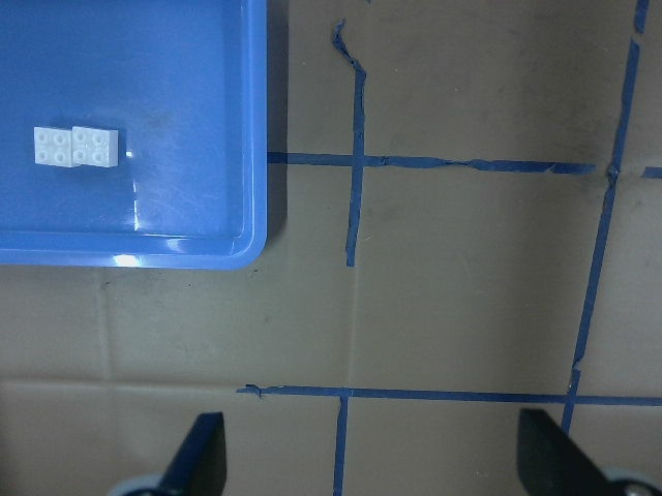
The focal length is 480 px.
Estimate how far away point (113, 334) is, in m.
0.485
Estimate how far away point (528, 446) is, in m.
0.137
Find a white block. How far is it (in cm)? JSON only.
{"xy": [95, 145], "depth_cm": 41.7}
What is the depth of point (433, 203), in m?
0.451
